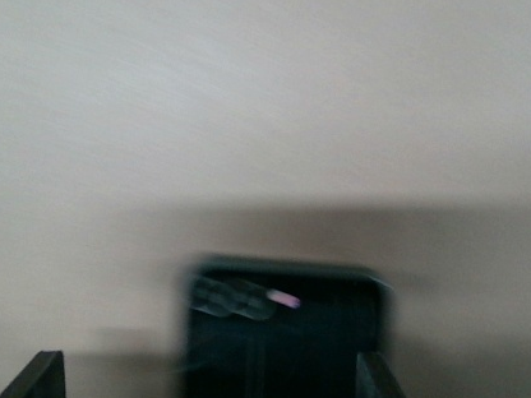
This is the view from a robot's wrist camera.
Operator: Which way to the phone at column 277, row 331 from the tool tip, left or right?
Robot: Right
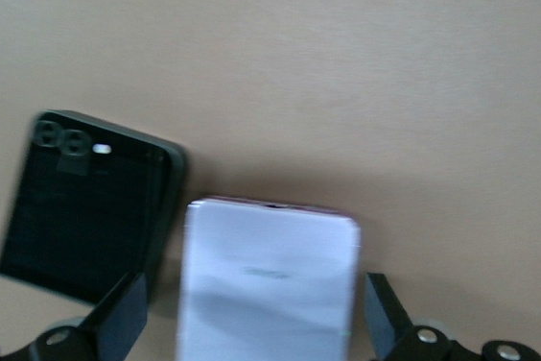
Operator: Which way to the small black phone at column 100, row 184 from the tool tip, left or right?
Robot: Left
